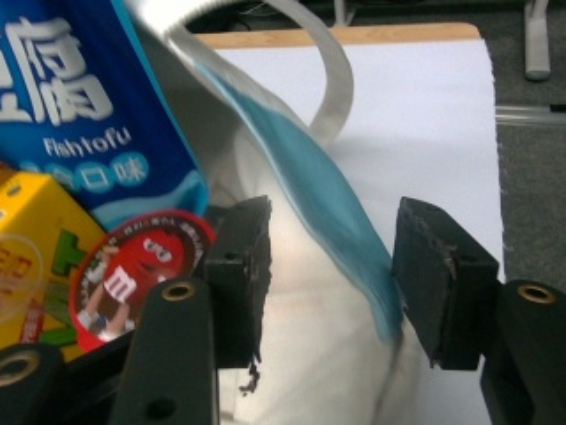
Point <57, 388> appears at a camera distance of 0.06 meters.
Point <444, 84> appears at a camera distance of 0.31 meters.
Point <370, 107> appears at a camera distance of 0.31 meters.
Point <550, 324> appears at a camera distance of 0.06 meters.
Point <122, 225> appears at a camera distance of 0.18 meters.
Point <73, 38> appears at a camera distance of 0.13 meters.
